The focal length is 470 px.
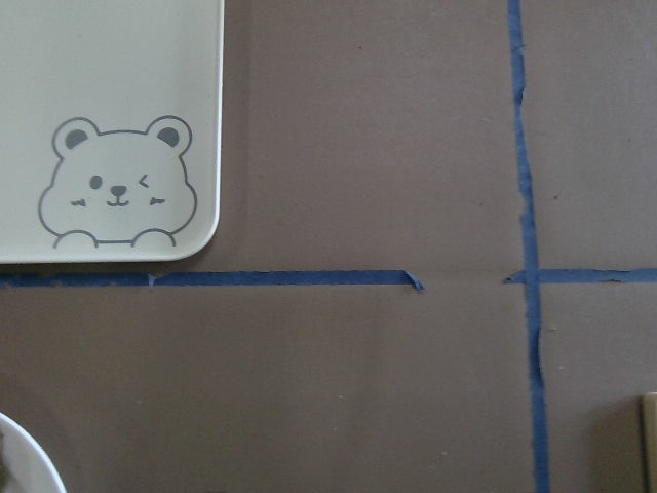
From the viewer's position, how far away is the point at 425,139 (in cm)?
35.5

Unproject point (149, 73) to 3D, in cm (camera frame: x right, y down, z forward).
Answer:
(-13.7, -13.0, 36.1)

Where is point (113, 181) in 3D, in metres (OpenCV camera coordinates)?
(-0.157, -0.046, 0.345)

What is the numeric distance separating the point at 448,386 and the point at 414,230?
11.1 centimetres

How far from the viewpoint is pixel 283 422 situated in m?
0.319

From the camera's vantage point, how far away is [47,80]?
0.360 meters

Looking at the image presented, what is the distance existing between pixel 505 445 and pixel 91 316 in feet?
0.968

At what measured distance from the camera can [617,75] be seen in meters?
0.366

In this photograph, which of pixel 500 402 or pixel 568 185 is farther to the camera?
pixel 568 185

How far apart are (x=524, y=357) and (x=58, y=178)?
1.168ft

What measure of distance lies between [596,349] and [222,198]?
28.5 centimetres

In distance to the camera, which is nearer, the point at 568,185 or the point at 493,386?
the point at 493,386

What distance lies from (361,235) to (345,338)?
0.242 feet

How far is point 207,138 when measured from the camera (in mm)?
351

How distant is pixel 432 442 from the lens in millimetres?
318

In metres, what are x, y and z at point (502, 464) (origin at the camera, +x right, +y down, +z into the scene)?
(0.115, 0.146, 0.316)

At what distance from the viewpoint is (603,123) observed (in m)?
0.359

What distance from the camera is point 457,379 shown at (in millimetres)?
326

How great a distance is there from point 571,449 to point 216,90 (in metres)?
0.357

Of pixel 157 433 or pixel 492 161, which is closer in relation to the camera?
pixel 157 433

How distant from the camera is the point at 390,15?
37.3 cm
